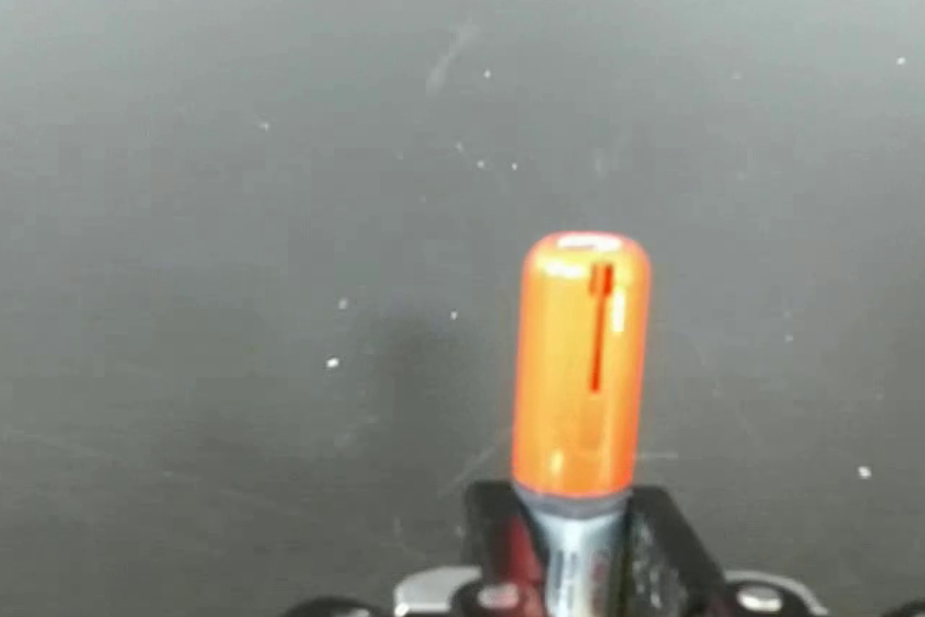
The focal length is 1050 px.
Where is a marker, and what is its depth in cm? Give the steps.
Position in the image: (587, 267)
Opposite edges: (512, 460), (632, 470)
Span in the image = √((632 - 512)² + (470 - 460)²) = 120 px
Actual span ≈ 1.8 cm
Depth = focal length · actual span / span in the image = 1050 · 1.8 / 120 = 15.8 cm
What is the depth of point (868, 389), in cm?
22.8
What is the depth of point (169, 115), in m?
0.215
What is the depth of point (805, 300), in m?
0.223
